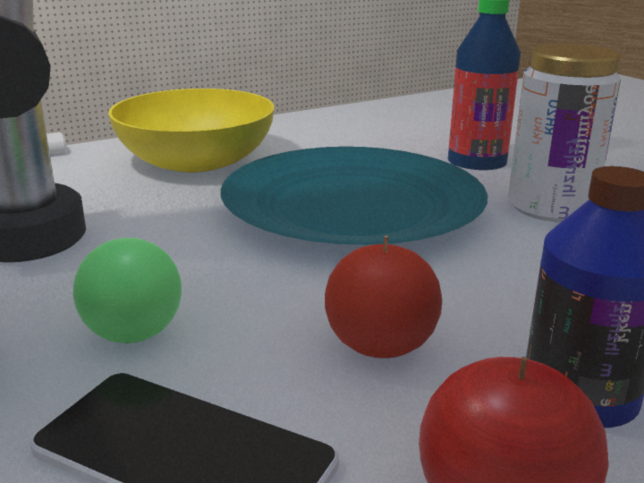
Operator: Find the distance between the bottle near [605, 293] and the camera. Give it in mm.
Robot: 352 millimetres
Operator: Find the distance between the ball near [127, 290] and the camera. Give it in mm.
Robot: 419 millimetres
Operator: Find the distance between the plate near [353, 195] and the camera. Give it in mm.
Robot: 679 millimetres
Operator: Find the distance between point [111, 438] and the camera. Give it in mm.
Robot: 364 millimetres
